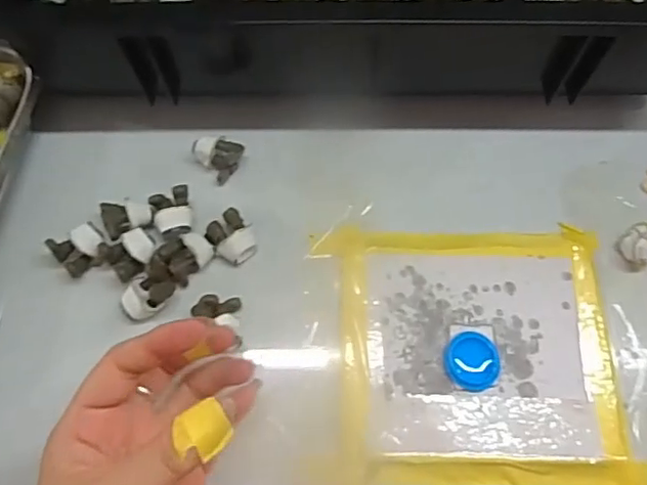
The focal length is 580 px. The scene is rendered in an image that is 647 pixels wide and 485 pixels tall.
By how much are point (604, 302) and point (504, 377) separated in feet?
0.249

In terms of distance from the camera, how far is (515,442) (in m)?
0.313

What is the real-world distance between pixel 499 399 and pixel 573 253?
9.8 centimetres

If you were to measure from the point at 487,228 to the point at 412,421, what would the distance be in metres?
0.122

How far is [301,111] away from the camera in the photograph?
44.0cm

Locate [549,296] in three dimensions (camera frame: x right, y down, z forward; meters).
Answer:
(0.132, 0.029, 0.339)

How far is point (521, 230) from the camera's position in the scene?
35.5 centimetres

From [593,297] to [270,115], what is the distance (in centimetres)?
25.5

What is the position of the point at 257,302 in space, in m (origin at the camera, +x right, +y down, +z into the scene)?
(-0.037, 0.032, 0.347)

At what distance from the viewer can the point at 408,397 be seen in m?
0.322

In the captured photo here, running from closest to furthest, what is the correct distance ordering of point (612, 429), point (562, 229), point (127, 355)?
1. point (127, 355)
2. point (612, 429)
3. point (562, 229)

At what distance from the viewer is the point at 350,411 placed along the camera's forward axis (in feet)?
1.054

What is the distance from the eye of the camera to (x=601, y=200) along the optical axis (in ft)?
1.189

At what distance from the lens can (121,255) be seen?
34.1 centimetres

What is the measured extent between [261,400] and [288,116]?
0.693 feet

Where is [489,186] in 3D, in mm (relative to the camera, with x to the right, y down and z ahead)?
(107, -37, 365)

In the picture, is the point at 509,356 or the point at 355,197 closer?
the point at 509,356

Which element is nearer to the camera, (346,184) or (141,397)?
(141,397)

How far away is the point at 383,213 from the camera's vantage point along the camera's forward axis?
36.1cm

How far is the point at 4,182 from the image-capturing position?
35.7cm

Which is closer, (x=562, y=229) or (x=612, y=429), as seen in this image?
(x=612, y=429)

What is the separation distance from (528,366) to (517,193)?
0.345 ft

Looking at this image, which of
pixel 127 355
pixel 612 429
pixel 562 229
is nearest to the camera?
pixel 127 355
